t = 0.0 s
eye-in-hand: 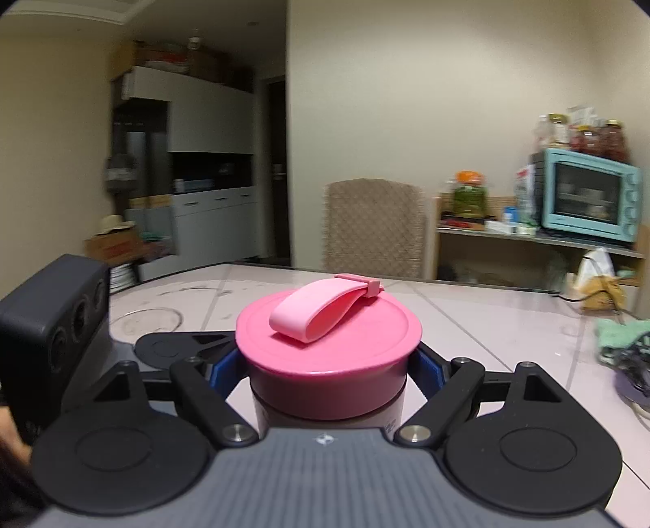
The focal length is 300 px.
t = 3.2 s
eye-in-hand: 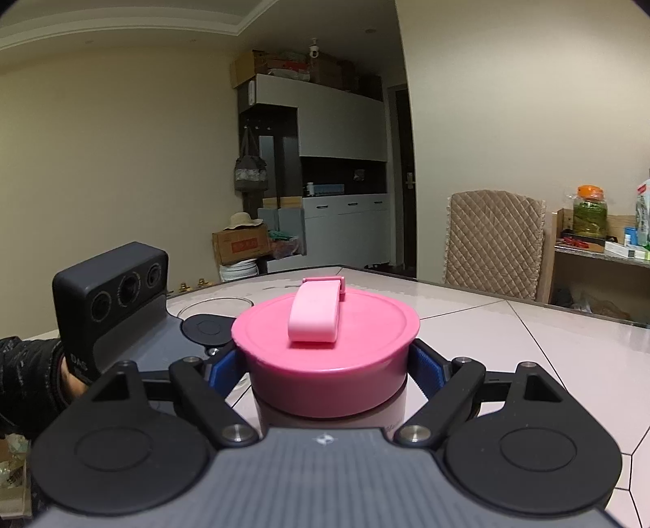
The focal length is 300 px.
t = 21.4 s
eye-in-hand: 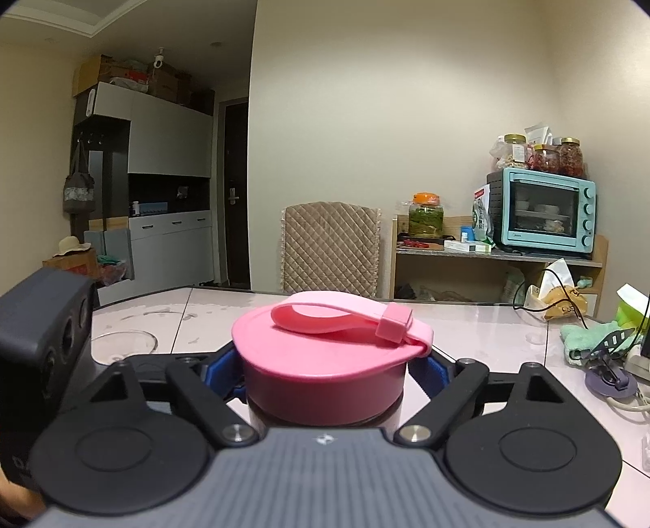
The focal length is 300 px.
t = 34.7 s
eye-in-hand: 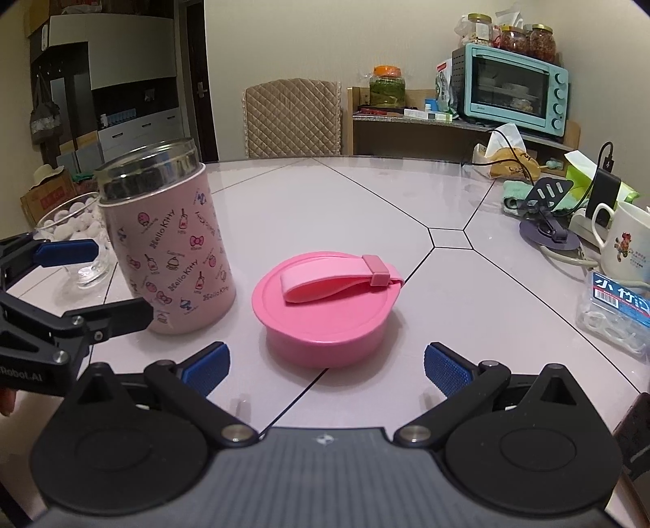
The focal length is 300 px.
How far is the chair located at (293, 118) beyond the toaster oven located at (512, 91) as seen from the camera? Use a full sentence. The extra depth of the chair located at (293, 118) over the toaster oven located at (512, 91) is 32.0 cm.
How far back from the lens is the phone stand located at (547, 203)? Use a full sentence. The depth of the phone stand located at (547, 203) is 31.3 cm.
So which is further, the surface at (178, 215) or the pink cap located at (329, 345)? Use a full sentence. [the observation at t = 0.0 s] Of the surface at (178, 215) and the pink cap located at (329, 345), the one sitting further away is the surface at (178, 215).
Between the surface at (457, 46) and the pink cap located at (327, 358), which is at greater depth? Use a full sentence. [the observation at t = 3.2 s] Depth comparison of the surface at (457, 46) and the pink cap located at (327, 358): the farther is the surface at (457, 46).
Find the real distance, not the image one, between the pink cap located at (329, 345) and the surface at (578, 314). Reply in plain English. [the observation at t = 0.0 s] Straight-line distance, the pink cap located at (329, 345) to the surface at (578, 314): 53.5 cm.
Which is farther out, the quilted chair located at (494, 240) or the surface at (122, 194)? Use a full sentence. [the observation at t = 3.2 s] Of the quilted chair located at (494, 240) and the surface at (122, 194), the camera is farther from the surface at (122, 194).
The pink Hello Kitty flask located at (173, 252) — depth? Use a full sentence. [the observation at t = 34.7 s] As far as I can tell, the pink Hello Kitty flask located at (173, 252) is 17.3 cm from the camera.
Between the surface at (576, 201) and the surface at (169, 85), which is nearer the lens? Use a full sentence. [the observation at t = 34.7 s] Of the surface at (169, 85) and the surface at (576, 201), the camera is closer to the surface at (576, 201).
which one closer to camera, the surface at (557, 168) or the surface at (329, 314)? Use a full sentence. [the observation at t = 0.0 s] Comparing how far the surface at (557, 168) and the surface at (329, 314) are from the camera, the nearer is the surface at (329, 314).
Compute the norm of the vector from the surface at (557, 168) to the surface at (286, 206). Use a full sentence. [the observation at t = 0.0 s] The vector from the surface at (557, 168) to the surface at (286, 206) has a length of 271.2 cm.
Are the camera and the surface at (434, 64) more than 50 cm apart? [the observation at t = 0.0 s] yes
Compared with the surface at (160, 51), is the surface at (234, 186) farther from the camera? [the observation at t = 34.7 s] no
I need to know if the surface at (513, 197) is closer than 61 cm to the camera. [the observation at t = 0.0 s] no
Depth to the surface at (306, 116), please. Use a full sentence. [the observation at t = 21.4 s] In camera coordinates, the surface at (306, 116) has a depth of 131.4 cm.
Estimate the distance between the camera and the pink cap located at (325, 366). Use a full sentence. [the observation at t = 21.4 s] From where the picture was taken, the pink cap located at (325, 366) is about 10.5 cm away.
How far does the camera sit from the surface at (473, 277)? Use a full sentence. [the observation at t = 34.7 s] From the lens, the surface at (473, 277) is about 25.1 cm away.
